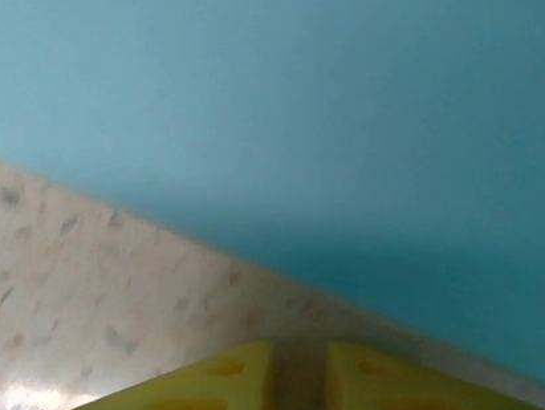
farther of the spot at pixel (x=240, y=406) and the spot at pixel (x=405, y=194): the spot at pixel (x=405, y=194)
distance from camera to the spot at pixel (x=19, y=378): 10.2 cm
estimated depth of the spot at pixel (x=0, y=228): 10.0 cm
